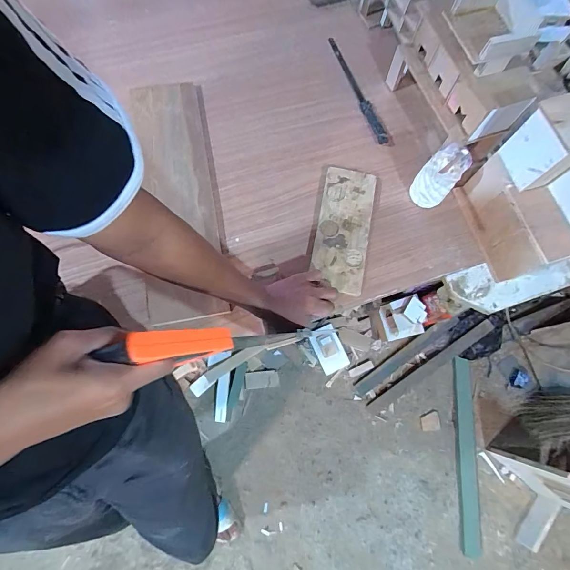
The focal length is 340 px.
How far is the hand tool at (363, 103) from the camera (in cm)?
72.9
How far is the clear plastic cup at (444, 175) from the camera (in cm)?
61.8
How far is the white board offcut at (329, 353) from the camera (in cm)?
128.0
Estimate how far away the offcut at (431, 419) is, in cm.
125.0
